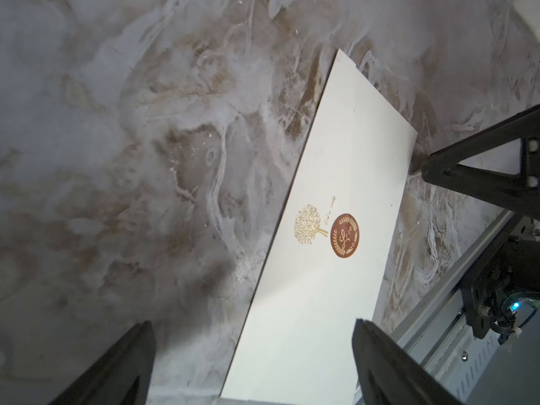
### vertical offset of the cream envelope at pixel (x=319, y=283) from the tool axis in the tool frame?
In gripper coordinates, the vertical correction needed to align with the cream envelope at pixel (x=319, y=283) is 3.6 centimeters down.

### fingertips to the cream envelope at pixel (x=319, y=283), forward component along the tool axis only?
Depth-wise, along the approach, the cream envelope at pixel (x=319, y=283) lies in front of the fingers by 6.0 centimeters.

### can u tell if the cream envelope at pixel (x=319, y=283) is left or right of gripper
In the photo, the cream envelope at pixel (x=319, y=283) is found to the right of the gripper.

